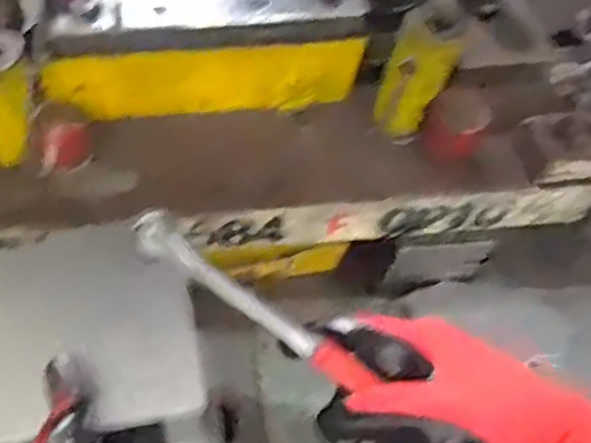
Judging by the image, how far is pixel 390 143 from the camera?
0.59 meters

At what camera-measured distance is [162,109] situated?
56.2 centimetres

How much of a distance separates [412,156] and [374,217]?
0.191 ft

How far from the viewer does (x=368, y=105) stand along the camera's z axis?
23.19 inches

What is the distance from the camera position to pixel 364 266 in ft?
2.35

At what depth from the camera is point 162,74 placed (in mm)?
544

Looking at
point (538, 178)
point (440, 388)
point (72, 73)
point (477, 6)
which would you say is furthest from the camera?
point (477, 6)

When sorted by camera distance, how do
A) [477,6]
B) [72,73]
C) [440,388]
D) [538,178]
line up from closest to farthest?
[440,388], [72,73], [538,178], [477,6]

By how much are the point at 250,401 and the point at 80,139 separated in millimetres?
245

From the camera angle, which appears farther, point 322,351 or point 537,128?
point 537,128

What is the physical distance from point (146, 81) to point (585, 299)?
0.41 metres

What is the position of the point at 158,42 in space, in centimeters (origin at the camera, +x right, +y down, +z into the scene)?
(-9.8, -12.8, 51.4)

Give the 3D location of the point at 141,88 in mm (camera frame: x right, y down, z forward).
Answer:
(-117, -101, 545)

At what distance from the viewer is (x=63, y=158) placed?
0.53m

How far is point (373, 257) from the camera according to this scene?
2.334 ft

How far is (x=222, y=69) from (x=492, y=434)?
1.035ft

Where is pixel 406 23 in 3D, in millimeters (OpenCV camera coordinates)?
(75, -140, 540)

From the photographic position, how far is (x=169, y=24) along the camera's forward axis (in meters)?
0.51

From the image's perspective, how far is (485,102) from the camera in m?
0.57

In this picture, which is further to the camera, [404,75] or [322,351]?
[404,75]

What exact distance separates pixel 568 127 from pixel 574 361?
195 mm

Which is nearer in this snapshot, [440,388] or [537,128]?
[440,388]

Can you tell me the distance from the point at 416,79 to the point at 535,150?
0.11 meters
